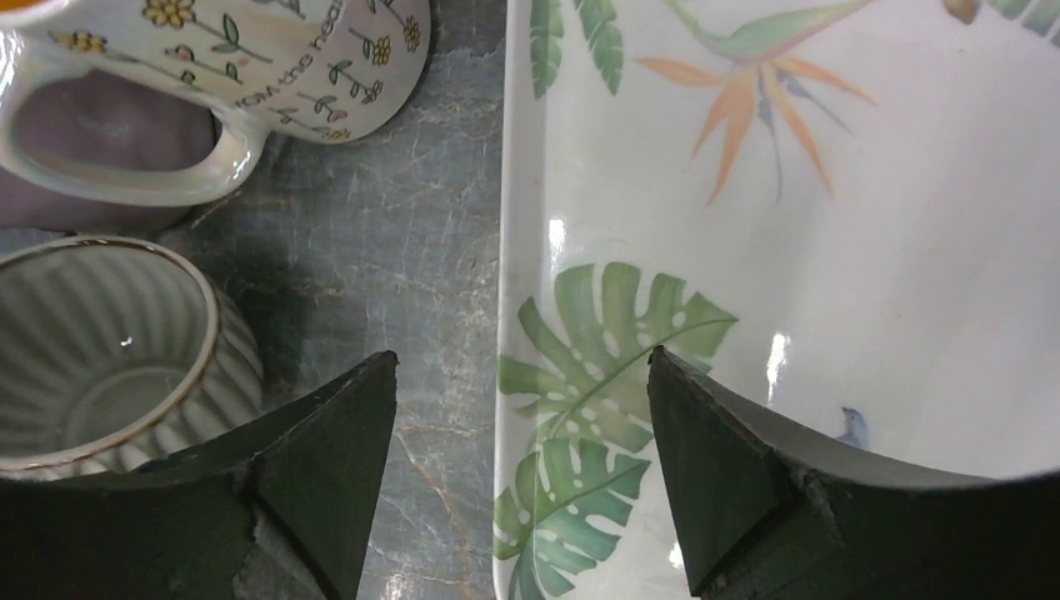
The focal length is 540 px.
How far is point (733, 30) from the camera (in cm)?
18.1
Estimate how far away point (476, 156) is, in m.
0.21
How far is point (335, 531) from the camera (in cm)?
10.1
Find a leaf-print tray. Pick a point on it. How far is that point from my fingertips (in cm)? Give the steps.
Where the fingertips would meet: pixel (521, 362), depth ≈ 15.0 cm
Leaf-print tray: pixel (766, 155), depth ≈ 18.0 cm
Forward = object depth − fingertip depth = 18.0 − 15.0 = 3.0 cm
Right of the fingertips ≈ 8.2 cm
Down from the fingertips ≈ -6.6 cm
Straight-line distance = √(forward² + right² + down²) = √(3.0² + 8.2² + (-6.6)²) = 10.9 cm
